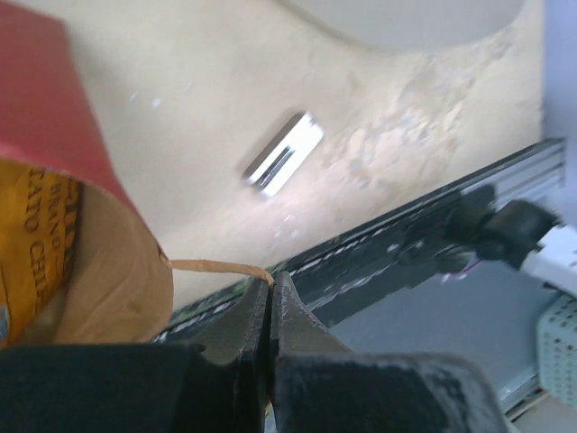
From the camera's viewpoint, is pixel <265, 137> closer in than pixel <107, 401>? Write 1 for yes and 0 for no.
0
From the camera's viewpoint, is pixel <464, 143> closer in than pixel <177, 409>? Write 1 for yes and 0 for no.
0
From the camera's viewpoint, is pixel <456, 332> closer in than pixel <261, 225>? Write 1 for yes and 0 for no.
0
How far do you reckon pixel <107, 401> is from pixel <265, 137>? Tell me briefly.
40.6 cm
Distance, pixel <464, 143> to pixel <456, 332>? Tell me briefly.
approx 35.1 cm
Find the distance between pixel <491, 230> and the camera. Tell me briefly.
Maybe 46.7 cm.
